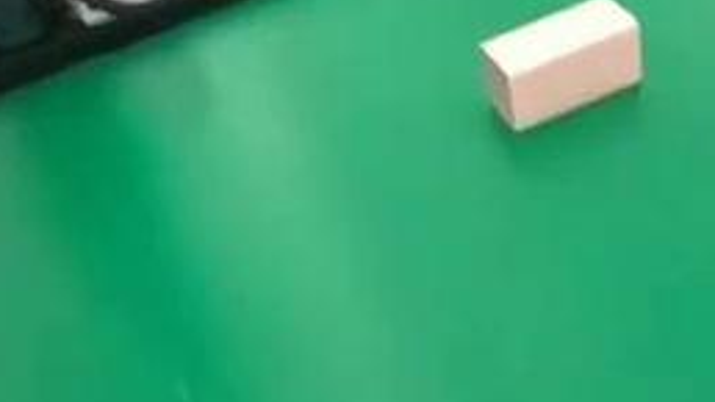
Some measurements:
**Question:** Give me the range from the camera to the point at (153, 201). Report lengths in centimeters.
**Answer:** In camera coordinates, the point at (153, 201) has a depth of 41.1 cm.

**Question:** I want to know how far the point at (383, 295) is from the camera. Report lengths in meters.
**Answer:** Looking through the camera, the point at (383, 295) is about 0.328 m away.

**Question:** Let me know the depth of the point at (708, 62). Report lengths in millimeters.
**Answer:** The z-distance from the camera to the point at (708, 62) is 386 mm.

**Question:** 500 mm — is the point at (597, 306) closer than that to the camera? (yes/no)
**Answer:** yes

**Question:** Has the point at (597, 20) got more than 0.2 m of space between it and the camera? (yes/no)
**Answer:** yes

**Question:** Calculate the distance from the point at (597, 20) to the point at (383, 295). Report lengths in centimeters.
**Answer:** From the point at (597, 20) to the point at (383, 295) it is 15.0 cm.

